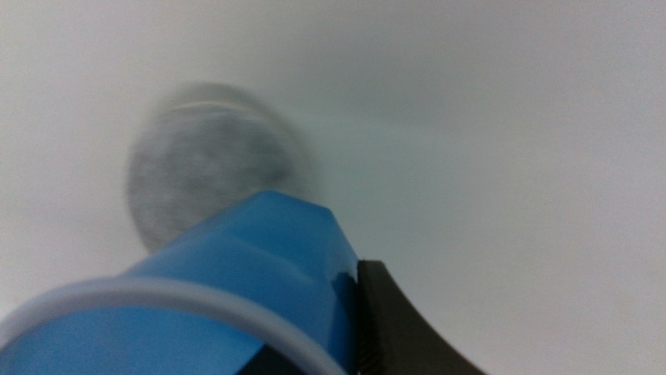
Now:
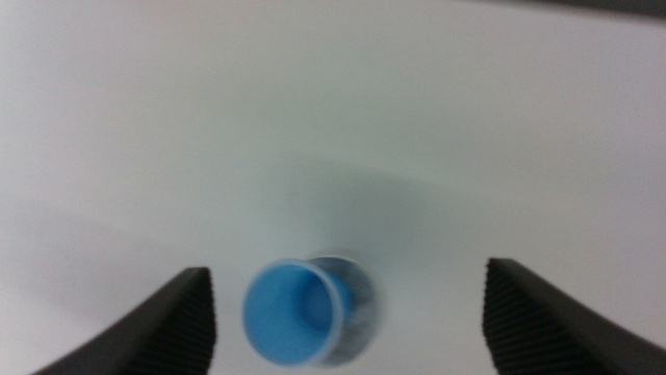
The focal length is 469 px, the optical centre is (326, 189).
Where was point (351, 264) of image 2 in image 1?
[241, 97]
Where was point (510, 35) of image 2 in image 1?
out of view
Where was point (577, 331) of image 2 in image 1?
on the gripper
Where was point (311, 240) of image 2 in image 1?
[158, 61]
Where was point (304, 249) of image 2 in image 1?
[148, 81]
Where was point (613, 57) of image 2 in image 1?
out of view
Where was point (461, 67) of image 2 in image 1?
out of view
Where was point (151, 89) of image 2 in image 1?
out of view
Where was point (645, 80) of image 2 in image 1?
out of view
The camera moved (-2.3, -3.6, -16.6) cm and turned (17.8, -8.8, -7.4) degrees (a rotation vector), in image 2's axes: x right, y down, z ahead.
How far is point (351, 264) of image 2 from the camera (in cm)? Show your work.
Match in image 1: (241, 97)
Lens distortion: small
With the camera's turn undone = (241, 97) rotated by (-17.8, 8.8, 7.4) degrees = (318, 239)
Parallax in x = 318 - 351 = -33 px
Pixels from centre = 318 - 326 = -8 px
Depth = (focal length * move right - pixels from centre * move ahead) / parallax = (469 * (-2.3) - (-8) * (-16.6)) / (-33) = (-1078.7 - 132.8) / (-33) = -1211.5 / (-33) = 36.7 cm
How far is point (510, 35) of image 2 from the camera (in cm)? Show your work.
Match in image 1: out of view, so can't triangulate
Depth ~ 36.3 cm
